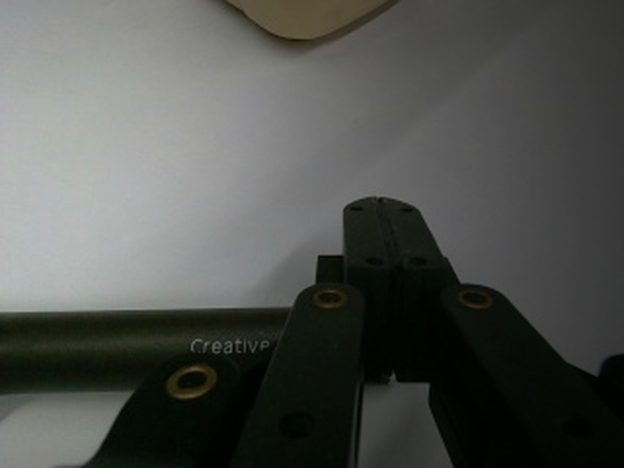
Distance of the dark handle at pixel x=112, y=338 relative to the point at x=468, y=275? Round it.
0.09 m

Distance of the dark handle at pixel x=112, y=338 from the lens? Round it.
0.09 m

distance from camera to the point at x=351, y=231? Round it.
0.09 m

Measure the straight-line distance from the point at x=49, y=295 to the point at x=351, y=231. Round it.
0.09 m

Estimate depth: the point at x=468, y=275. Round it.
0.12 m

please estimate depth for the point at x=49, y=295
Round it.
0.12 m

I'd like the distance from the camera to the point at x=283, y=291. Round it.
0.12 m

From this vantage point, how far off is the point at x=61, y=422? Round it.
0.11 m

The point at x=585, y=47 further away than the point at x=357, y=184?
yep

